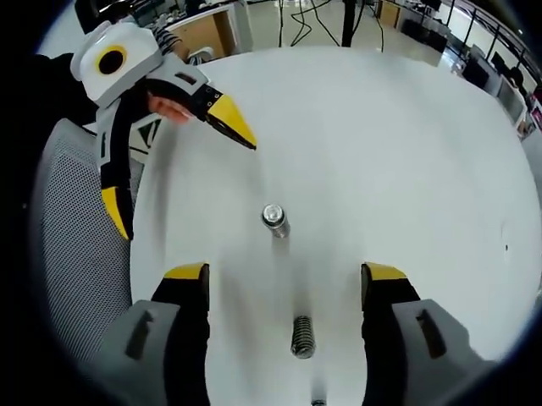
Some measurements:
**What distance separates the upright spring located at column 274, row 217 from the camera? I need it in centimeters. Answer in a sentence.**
From where the picture was taken, the upright spring located at column 274, row 217 is about 11.9cm away.

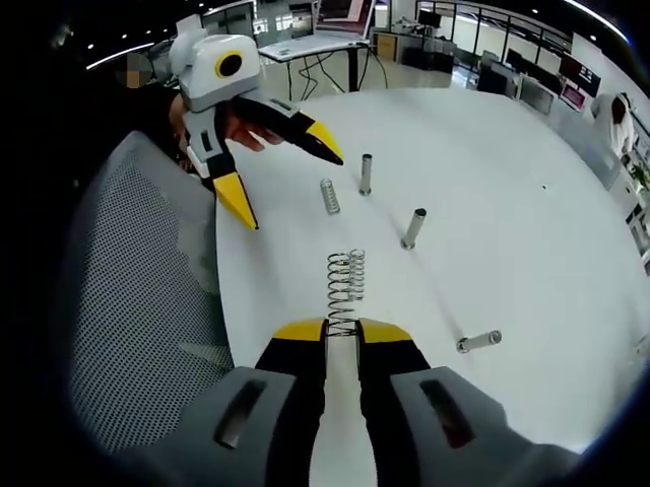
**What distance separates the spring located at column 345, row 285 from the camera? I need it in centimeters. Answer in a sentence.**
From where the picture was taken, the spring located at column 345, row 285 is about 21.6cm away.

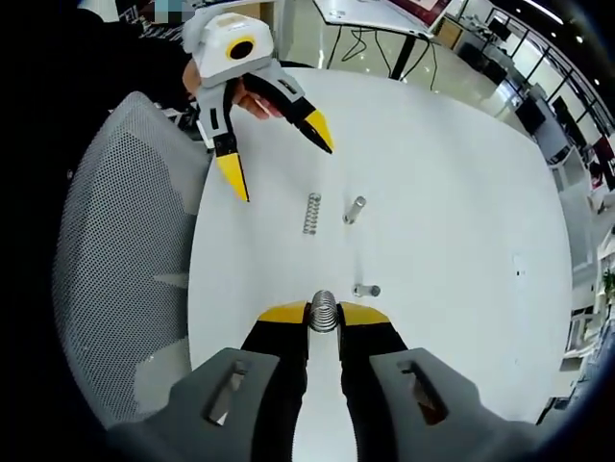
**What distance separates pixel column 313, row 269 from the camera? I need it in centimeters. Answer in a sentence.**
From where the picture was taken, pixel column 313, row 269 is about 24.0cm away.

